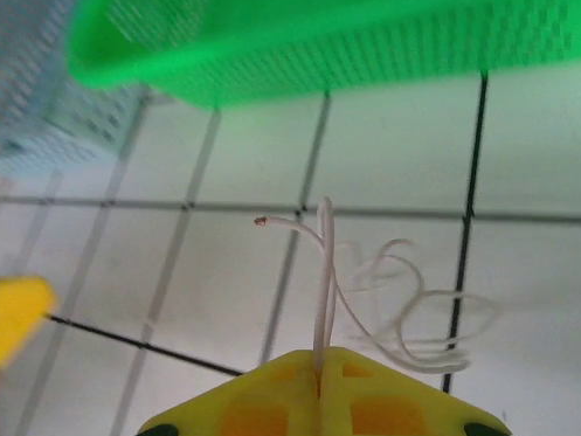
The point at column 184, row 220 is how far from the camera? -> roughly 33.7 centimetres
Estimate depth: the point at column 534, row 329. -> roughly 19.2 centimetres
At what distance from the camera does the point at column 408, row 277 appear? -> roughly 23.0 centimetres
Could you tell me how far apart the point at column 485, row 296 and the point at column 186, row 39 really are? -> roughly 30.5 centimetres
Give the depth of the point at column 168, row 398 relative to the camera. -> roughly 28.5 centimetres
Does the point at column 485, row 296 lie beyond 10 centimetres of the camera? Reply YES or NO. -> YES
